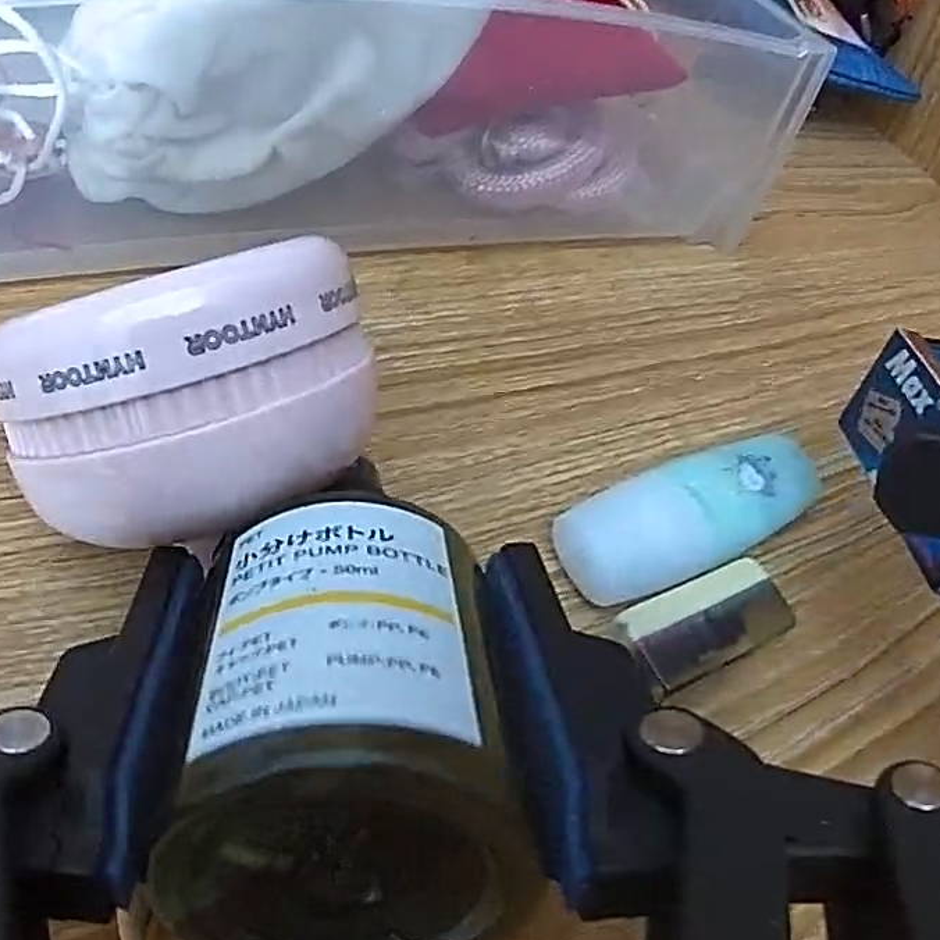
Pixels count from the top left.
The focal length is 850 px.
In reality, the pink round case near (175, 405) is 3.5 centimetres wide.
The distance of the pink round case near (175, 405) from the white drawstring pouch near (213, 98) is about 8.6 centimetres.
The z-distance from the camera to the pink round case near (175, 405) is 11.0 centimetres.
Taking its longest dimension, the pink round case near (175, 405) measures about 5.4 centimetres.
